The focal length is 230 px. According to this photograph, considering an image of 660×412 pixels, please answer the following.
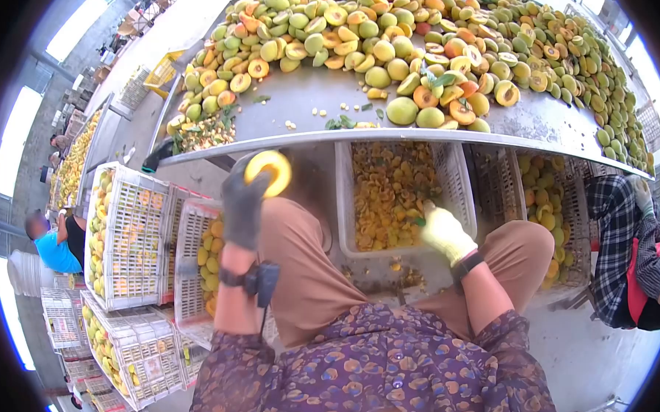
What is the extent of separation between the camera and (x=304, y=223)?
43.2 cm

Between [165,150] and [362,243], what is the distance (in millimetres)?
713

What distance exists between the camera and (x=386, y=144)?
0.88m

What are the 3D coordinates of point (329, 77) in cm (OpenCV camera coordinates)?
(-0.4, -35.9, 56.2)

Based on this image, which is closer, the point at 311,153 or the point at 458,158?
the point at 458,158

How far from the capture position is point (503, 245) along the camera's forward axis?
0.35 meters

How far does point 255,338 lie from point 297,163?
63.6cm

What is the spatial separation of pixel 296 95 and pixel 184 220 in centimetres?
58.8

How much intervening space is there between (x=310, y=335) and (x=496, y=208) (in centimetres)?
73.5

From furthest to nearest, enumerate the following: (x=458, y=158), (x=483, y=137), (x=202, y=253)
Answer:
(x=202, y=253)
(x=458, y=158)
(x=483, y=137)

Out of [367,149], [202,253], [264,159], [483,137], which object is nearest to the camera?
[264,159]

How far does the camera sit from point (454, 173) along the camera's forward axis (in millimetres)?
583

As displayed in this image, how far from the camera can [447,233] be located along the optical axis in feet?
1.25

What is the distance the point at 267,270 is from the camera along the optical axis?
30.1 centimetres

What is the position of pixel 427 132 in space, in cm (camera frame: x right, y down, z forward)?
(19.0, -14.6, 40.0)

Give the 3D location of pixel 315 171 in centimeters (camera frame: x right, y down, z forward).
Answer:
(-5.6, -13.6, 87.7)

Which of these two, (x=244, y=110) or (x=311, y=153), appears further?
(x=311, y=153)

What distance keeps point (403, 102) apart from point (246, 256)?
0.42 m

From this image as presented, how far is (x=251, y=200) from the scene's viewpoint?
0.970ft

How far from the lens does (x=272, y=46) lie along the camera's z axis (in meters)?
0.53

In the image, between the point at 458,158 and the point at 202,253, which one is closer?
the point at 458,158

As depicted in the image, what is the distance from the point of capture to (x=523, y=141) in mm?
352

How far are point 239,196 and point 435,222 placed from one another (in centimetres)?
35.1
